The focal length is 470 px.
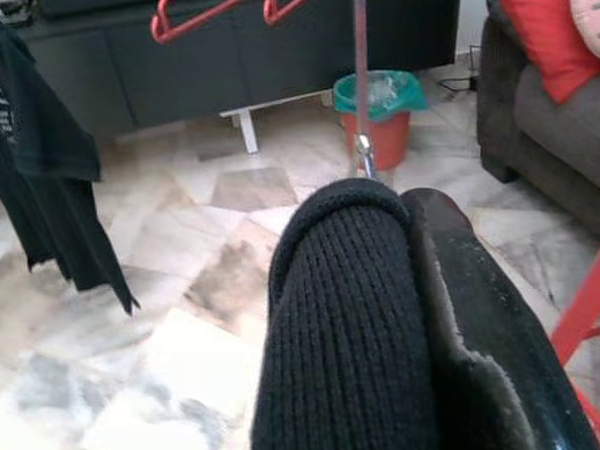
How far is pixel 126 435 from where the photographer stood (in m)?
0.905

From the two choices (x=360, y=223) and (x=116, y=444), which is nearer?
(x=360, y=223)

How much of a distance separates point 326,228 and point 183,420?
0.953 metres

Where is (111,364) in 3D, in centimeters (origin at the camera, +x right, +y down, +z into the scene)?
(-41.2, 30.7, 103.6)

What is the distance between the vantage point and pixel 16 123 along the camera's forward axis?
72.3 cm

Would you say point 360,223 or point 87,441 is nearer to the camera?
point 360,223

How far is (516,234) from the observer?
121.3 centimetres

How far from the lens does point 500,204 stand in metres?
1.317

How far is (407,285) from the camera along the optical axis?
64 millimetres

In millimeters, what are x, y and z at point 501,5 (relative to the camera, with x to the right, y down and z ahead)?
(493, -538, 1117)

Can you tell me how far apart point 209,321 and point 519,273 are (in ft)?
2.462

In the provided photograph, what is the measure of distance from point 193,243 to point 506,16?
3.304 ft

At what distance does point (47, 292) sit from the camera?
4.080 feet

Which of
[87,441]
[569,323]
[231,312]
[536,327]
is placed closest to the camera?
[536,327]

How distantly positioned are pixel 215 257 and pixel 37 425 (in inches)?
21.29

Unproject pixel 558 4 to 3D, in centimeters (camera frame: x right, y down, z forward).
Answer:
(55.2, -47.1, 96.7)

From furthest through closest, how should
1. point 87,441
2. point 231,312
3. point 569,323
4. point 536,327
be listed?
point 231,312 → point 87,441 → point 569,323 → point 536,327

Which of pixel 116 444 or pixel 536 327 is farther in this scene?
pixel 116 444

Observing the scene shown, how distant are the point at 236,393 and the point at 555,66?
974 millimetres

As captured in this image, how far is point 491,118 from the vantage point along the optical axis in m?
1.315

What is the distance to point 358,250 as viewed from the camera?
0.216ft

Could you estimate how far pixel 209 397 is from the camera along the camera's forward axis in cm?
94.6
